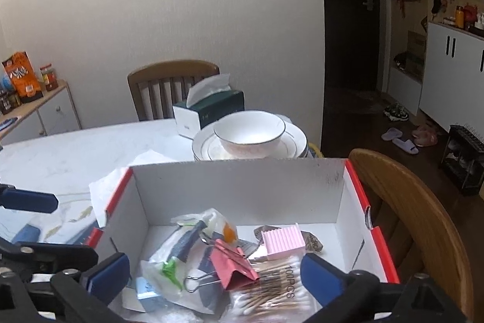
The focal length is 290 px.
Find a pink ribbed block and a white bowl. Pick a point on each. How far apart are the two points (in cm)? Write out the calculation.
Pink ribbed block: pixel (283, 243), depth ≈ 30.7 cm
White bowl: pixel (249, 133), depth ≈ 49.2 cm
Gap in the image plane ≈ 15.7 cm
Depth gap = 49.2 − 30.7 = 18.5 cm
Total distance = √(gap in the image plane² + depth gap²) = √(15.7² + 18.5²) = 24.3 cm
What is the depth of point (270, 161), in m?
0.340
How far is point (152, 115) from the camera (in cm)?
140.1
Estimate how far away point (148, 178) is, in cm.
37.2
